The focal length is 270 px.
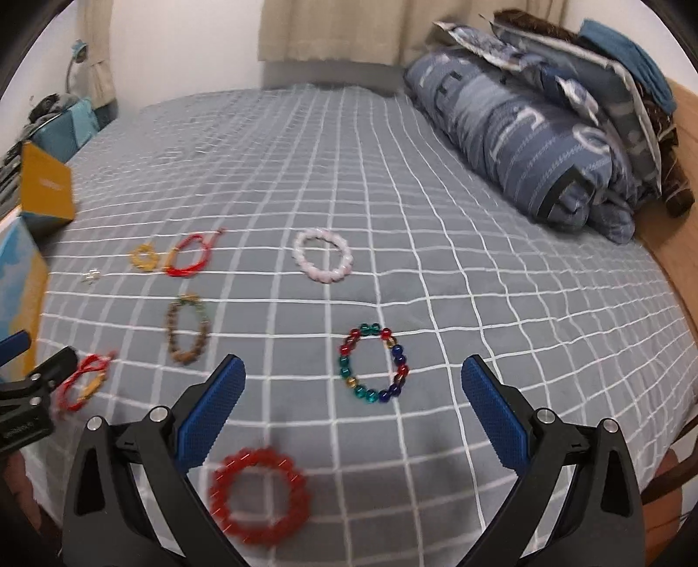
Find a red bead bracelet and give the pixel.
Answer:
(259, 495)

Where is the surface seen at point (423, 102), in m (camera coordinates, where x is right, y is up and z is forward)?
(0.229, 0.617, 0.743)

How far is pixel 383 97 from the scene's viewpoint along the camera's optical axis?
835mm

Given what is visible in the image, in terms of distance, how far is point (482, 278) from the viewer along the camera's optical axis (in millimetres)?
279

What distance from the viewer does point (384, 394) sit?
0.19 metres

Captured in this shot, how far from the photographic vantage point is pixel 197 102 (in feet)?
2.45

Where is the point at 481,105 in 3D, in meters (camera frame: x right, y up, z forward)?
(0.280, 0.398, 0.455)

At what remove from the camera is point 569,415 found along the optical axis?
17.0 centimetres

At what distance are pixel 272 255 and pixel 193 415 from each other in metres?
0.23

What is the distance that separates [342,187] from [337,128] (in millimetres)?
364

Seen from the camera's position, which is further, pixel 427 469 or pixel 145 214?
pixel 145 214

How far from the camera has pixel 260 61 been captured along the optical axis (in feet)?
2.49

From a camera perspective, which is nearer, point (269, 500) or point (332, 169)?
point (269, 500)

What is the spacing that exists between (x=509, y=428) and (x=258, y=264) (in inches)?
10.28

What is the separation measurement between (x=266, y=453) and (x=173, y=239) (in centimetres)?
28.1

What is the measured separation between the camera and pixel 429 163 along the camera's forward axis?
54.2 cm

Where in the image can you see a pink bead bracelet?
[321,255]

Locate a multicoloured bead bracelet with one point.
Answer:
(374,364)

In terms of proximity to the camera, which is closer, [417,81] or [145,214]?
[145,214]

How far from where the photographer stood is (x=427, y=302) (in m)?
0.26
